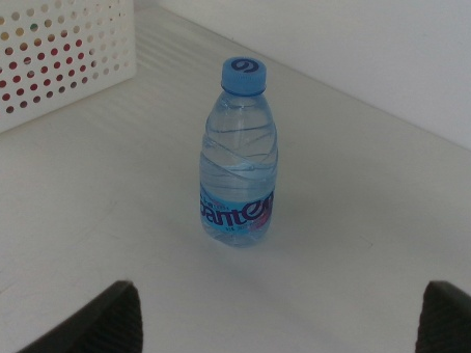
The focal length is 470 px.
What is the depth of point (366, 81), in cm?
58.8
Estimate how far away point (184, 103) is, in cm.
58.7
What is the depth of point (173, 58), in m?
0.671
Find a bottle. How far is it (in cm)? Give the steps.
Position in the image: (239, 152)
Endpoints: (201, 152), (277, 152)
Apparent span = 277 - 201 = 76 px
Real span ≈ 5.8 cm
Distance from the camera = focal length * real span / apparent span = 470 * 5.8 / 76 = 35.9 cm
